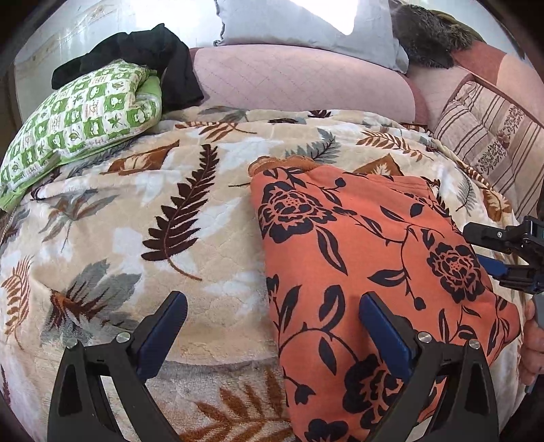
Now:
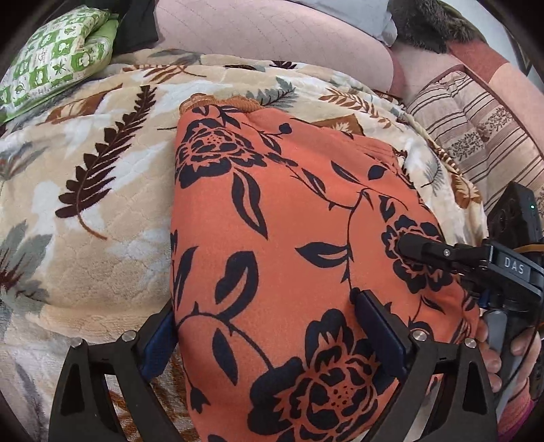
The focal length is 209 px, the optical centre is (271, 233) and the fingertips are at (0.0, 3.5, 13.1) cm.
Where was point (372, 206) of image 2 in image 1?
[417, 238]
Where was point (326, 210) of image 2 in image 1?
[384, 246]
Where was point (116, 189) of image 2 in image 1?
[203, 238]
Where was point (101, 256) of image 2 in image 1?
[198, 293]
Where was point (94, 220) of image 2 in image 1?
[186, 264]
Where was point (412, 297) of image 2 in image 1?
[456, 305]
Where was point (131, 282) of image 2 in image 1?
[229, 314]
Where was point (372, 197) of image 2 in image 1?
[416, 231]
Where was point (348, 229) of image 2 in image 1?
[402, 257]
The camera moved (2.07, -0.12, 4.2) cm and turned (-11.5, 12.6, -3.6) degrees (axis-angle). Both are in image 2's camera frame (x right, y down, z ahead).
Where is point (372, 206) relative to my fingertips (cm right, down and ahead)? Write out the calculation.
Match in image 1: (417, 238)
Lens distortion: too large to triangulate
Estimated depth ~ 13.9 cm
Right of the camera ~ 7.4 cm
Down from the camera ~ -2.0 cm
From the fingertips = (right, down, depth) - fingertips = (7.4, -2.0, 13.9) - (0.0, 3.5, 13.1) = (7.4, -5.5, 0.8) cm
Is that point where the fingertips would close? no
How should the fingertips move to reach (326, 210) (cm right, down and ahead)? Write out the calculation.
Match in image 1: (384, 246)
Lens distortion: too large to triangulate
Estimated depth ~ 11.8 cm
Right of the camera = (x - centre x) * depth / focal length = (326 - 271) * 11.8 / 209 = 3.1 cm
Down from the camera = (y - centre y) * depth / focal length = (210 - 233) * 11.8 / 209 = -1.3 cm
From the fingertips = (right, down, depth) - fingertips = (3.1, -1.3, 11.8) - (0.0, 3.5, 13.1) = (3.1, -4.8, -1.3) cm
Is that point where the fingertips would close? no
